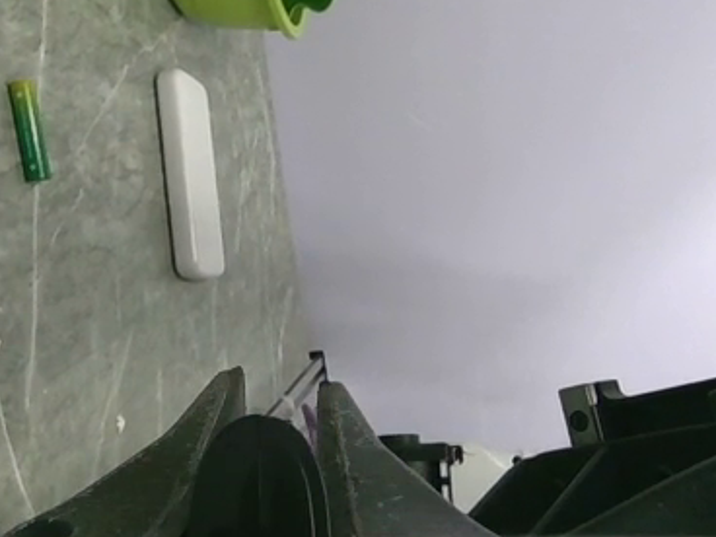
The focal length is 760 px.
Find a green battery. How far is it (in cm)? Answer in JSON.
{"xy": [22, 92], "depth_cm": 32.7}
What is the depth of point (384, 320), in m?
0.834
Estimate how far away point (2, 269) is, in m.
0.311
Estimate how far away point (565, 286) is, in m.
0.788
